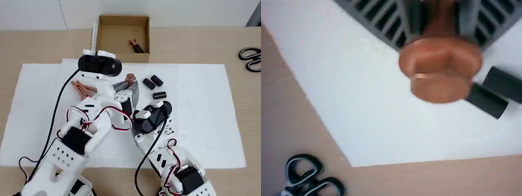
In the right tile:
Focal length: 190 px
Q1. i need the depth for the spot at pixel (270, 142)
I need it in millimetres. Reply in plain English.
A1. The estimated depth of the spot at pixel (270, 142) from the camera is 234 mm.

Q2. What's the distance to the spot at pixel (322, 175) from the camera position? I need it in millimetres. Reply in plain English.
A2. Measured from the camera, the spot at pixel (322, 175) is 243 mm away.

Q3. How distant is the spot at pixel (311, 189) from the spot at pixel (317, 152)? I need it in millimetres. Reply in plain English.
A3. In the real scene, the spot at pixel (317, 152) and the spot at pixel (311, 189) are separated by 44 mm, point to point.

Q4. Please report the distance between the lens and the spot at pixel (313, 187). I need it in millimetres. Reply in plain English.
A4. From the lens, the spot at pixel (313, 187) is about 231 mm away.

